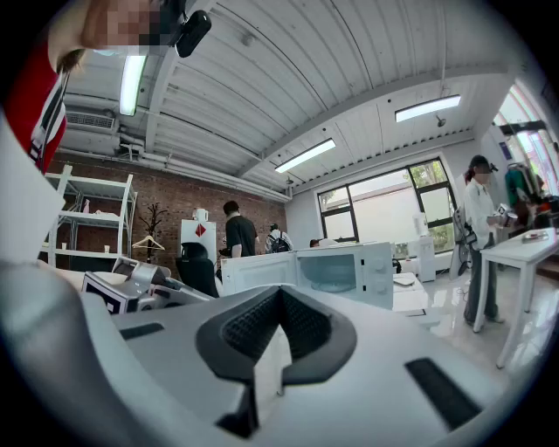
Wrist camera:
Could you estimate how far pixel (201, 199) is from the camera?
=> It's 225.9 cm away.
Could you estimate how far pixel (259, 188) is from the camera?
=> It's 309.4 cm away.
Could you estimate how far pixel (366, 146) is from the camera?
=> It's 212.7 cm away.
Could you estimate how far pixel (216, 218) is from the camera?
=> It's 243.4 cm away.
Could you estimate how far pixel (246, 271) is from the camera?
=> It's 43.1 cm away.
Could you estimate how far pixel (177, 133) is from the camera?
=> It's 144.7 cm away.
